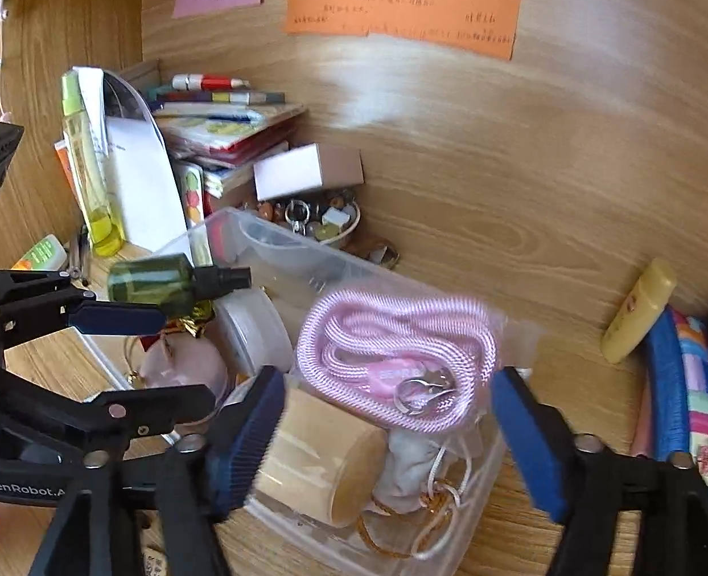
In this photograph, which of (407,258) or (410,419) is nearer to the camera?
(410,419)

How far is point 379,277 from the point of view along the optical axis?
227 mm

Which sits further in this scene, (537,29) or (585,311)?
(585,311)

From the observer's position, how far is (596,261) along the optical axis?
0.261 m

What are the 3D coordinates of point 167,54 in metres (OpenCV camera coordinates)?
(-0.252, -0.298, 0.336)

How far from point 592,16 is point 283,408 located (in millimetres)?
305

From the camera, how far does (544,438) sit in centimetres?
7.2

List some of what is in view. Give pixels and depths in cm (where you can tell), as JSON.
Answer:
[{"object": "beige roll", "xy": [319, 464], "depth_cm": 13.0}, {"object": "yellow tube", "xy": [638, 310], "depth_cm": 21.9}, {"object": "green spray bottle", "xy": [165, 285], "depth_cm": 19.5}, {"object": "bagged pink cord", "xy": [399, 356]}, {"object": "blue pouch", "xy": [689, 396]}]

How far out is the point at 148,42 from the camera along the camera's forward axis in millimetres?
334

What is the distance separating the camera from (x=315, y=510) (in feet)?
0.407

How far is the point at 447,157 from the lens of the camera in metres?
0.280

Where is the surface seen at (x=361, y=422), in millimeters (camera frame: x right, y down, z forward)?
(2, 60, 151)

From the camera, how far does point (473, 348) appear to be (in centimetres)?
16.8

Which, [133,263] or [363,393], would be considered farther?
[133,263]

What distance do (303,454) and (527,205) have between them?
0.845 feet

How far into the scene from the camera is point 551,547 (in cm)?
14.9

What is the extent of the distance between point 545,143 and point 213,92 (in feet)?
1.018

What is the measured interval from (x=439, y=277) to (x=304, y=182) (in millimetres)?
165
